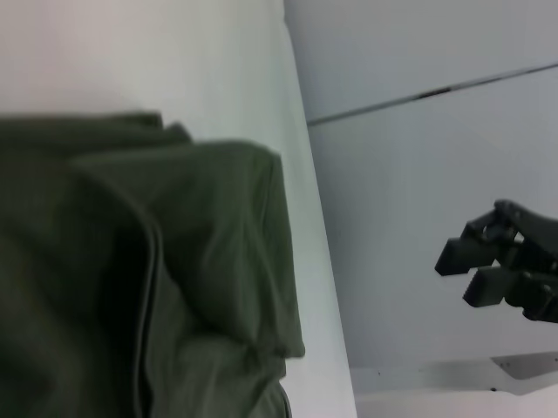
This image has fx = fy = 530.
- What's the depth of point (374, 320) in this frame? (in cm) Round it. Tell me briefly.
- The camera is separated from point (374, 320) by 76 centimeters.
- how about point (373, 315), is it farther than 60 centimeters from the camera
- yes
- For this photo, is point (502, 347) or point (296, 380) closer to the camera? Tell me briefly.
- Looking at point (502, 347) and point (296, 380), the camera sits closer to point (296, 380).
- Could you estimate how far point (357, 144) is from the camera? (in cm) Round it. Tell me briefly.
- Point (357, 144) is at a depth of 76 centimeters.
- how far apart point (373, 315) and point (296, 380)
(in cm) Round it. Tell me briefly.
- Going straight from point (373, 315) to point (296, 380) covers 27 centimeters.
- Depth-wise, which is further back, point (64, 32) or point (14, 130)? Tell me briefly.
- Between point (64, 32) and point (14, 130), the one lying at greater depth is point (64, 32).
